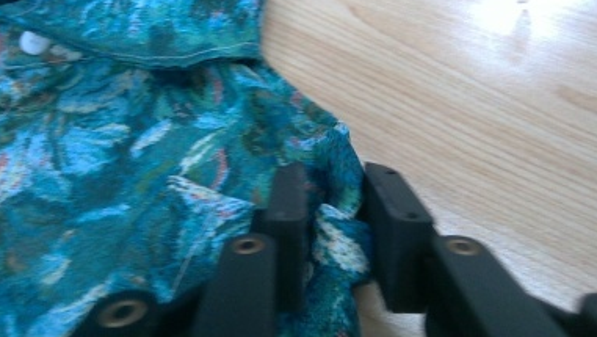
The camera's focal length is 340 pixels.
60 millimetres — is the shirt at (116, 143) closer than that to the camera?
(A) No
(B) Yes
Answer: (A)
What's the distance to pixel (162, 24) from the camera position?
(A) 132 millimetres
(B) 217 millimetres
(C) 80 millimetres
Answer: (A)
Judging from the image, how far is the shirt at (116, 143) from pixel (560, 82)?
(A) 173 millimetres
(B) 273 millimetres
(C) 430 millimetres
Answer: (A)
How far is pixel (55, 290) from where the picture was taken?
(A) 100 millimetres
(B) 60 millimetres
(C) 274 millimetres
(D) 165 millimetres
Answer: (A)
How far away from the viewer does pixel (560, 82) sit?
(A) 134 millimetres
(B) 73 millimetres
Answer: (A)
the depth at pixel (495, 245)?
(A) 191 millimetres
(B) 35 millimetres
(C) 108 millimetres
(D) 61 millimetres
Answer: (C)
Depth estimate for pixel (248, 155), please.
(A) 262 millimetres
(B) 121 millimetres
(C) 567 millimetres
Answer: (B)
